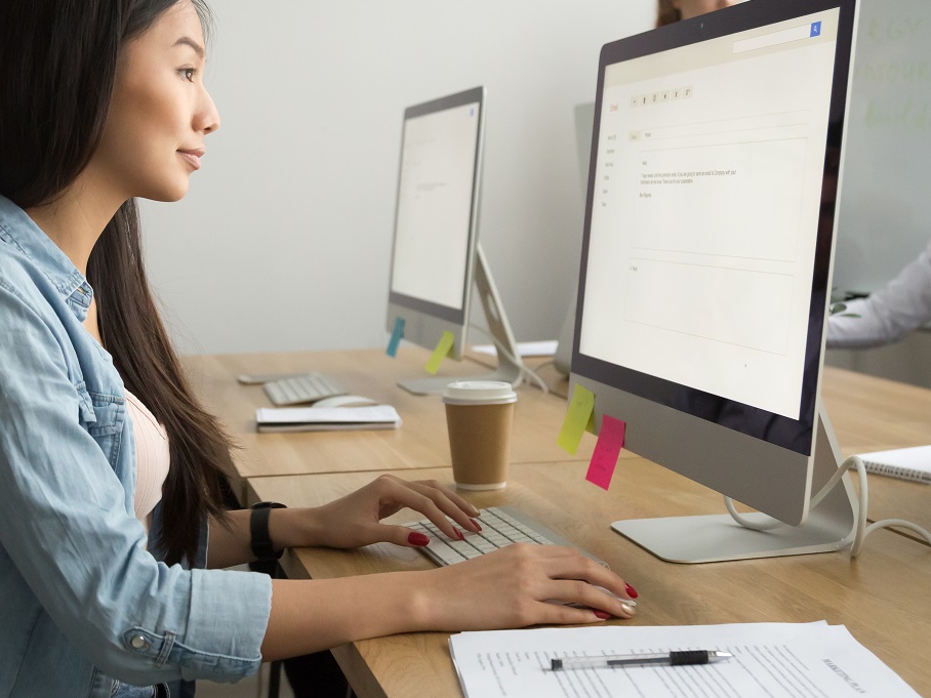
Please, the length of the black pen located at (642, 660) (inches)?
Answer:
5.3 inches
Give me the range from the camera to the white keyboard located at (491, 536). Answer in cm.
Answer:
152.9 centimetres
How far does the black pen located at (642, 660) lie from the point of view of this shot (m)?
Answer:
1.222 metres
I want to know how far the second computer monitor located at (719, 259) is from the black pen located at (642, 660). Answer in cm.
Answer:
39.7 centimetres
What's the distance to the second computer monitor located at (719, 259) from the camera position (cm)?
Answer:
146.4 centimetres
